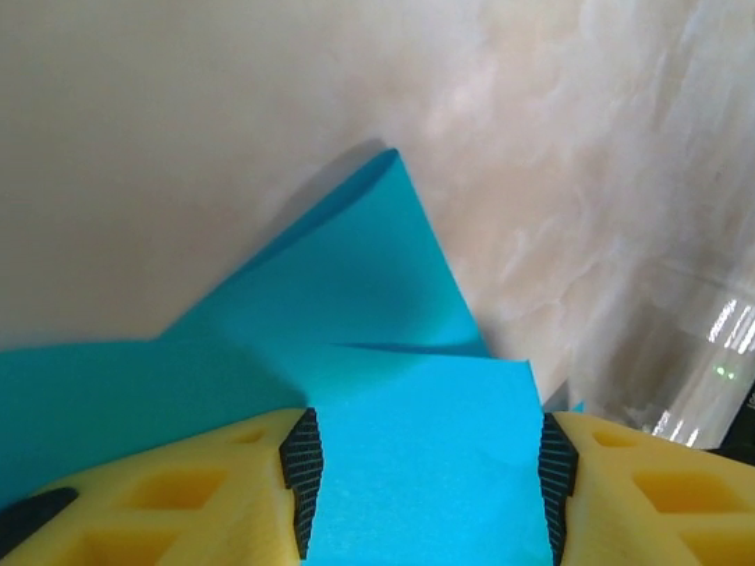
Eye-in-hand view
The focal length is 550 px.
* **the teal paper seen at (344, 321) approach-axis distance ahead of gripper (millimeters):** 7
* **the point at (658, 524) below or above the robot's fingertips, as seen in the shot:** below
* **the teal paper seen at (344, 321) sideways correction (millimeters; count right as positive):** -14
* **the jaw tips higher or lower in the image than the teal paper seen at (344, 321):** lower
